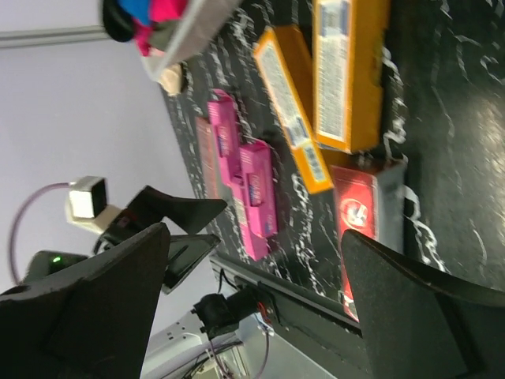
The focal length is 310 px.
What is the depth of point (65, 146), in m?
0.824
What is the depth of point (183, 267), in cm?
36.1
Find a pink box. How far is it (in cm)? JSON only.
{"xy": [255, 154], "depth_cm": 47.8}
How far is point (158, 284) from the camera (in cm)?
13.5
